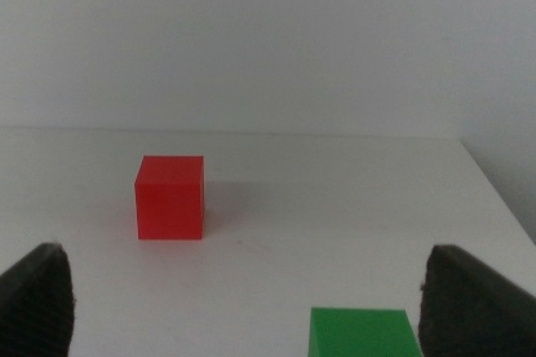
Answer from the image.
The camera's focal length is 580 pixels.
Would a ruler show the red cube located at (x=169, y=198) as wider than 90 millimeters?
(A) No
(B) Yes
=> (A)
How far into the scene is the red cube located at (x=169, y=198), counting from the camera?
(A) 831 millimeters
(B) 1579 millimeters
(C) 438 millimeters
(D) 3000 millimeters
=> (C)
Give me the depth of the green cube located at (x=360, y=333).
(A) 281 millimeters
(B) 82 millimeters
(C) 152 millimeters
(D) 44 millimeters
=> (A)
